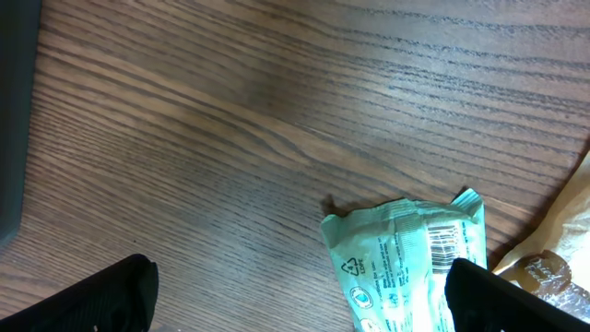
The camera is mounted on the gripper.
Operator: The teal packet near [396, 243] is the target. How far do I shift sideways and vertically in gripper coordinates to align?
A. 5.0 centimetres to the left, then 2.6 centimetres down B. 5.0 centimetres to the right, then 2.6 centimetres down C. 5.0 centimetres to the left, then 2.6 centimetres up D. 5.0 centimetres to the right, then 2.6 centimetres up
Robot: B.
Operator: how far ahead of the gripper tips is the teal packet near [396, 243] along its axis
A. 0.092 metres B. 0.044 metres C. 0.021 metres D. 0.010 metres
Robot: B.
